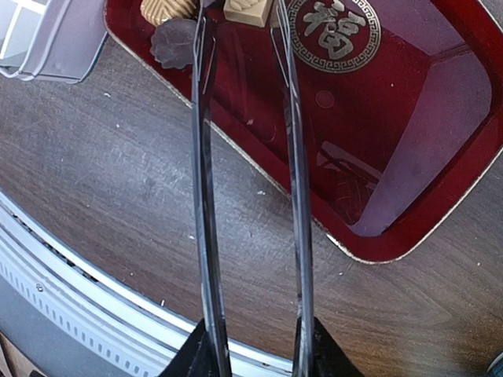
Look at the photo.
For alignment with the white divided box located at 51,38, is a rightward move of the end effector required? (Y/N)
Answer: N
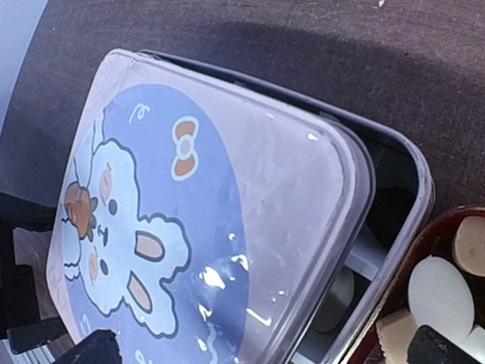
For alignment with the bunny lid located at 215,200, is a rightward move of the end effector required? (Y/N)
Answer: N
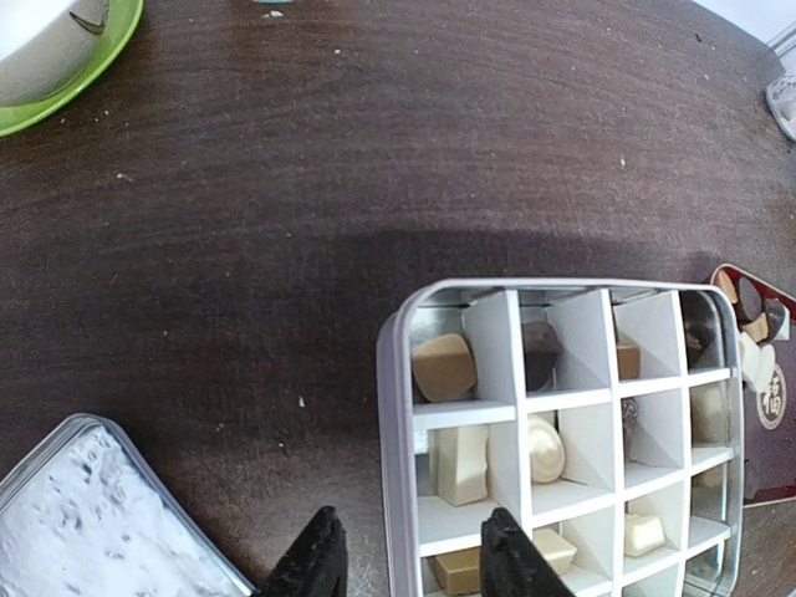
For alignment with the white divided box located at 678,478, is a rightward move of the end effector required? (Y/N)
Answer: Y
